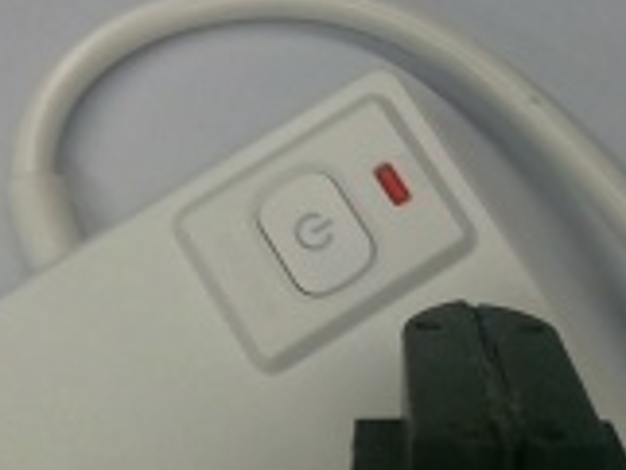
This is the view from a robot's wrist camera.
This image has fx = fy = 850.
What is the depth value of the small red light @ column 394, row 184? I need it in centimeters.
12.9 centimeters
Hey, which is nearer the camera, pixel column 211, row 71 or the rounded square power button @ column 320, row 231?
the rounded square power button @ column 320, row 231
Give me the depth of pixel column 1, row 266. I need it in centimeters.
16.1 centimeters
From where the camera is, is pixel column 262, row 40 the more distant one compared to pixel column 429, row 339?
yes
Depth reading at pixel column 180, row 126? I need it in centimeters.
16.2 centimeters
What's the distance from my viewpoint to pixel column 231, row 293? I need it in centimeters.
12.8 centimeters
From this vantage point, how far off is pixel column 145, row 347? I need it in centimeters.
12.9 centimeters
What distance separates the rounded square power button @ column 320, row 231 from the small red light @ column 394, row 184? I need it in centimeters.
1.3 centimeters
